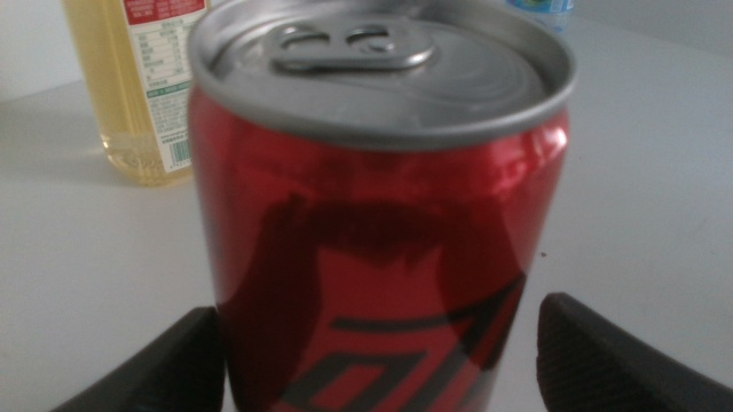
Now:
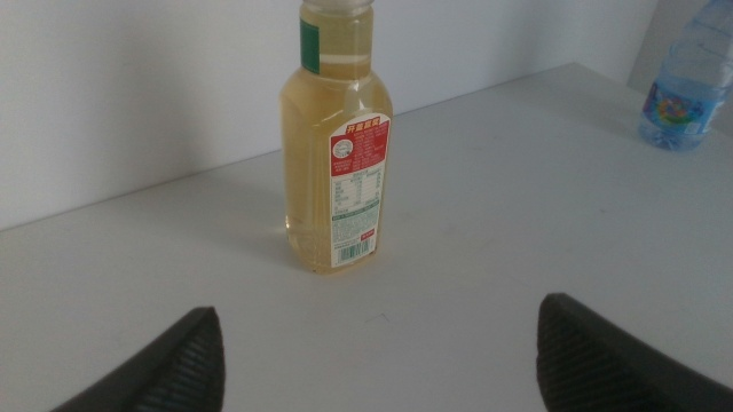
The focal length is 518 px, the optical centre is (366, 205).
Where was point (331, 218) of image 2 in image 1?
[145, 92]
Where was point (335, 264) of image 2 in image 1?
[169, 168]
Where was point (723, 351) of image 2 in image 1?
[629, 189]
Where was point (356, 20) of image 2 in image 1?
out of view
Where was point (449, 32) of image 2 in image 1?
out of view
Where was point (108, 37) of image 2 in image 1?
out of view
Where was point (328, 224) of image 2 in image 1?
[144, 106]
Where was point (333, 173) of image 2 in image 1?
[131, 19]
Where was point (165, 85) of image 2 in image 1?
out of view
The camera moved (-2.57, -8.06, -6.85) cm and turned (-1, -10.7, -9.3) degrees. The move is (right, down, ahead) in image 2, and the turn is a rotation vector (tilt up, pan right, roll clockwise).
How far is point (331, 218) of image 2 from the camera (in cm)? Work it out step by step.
Same point in image 1: (145, 92)
Lens distortion: small
With the camera's turn undone = (145, 92) rotated by (1, 10.7, 9.3) degrees = (271, 64)
Disparity in y = 64 - 218 = -154 px
Pixels from centre = 64 - 205 = -141 px
Depth = (focal length × move down - pixels from centre × move ahead) / disparity = (518 × (-8.06) - (-141) × (-6.85)) / (-154) = (-4175.08 - 965.85) / (-154) = -5140.93 / (-154) = 33.4 cm
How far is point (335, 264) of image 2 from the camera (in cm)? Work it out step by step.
Same point in image 1: (169, 168)
Lens distortion: small
With the camera's turn undone = (169, 168) rotated by (1, 10.7, 9.3) degrees = (282, 139)
Disparity in y = 139 - 264 = -125 px
Pixels from centre = 139 - 205 = -66 px
Depth = (focal length × move down - pixels from centre × move ahead) / disparity = (518 × (-8.06) - (-66) × (-6.85)) / (-125) = (-4175.08 - 452.1) / (-125) = -4627.18 / (-125) = 37.0 cm
